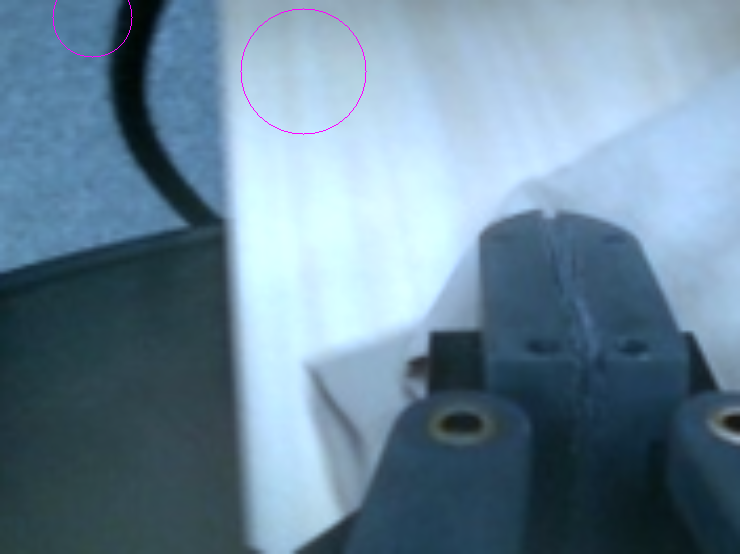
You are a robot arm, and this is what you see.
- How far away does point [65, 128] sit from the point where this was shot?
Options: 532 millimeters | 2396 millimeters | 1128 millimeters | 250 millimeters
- 1128 millimeters
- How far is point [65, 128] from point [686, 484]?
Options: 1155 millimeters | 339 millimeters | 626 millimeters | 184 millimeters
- 1155 millimeters
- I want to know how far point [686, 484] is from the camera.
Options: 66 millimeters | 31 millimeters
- 66 millimeters
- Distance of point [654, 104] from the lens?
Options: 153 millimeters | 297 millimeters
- 153 millimeters
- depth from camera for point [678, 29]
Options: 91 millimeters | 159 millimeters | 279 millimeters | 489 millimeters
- 159 millimeters
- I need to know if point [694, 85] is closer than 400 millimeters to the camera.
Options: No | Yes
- Yes
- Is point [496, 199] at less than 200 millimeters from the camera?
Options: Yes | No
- Yes
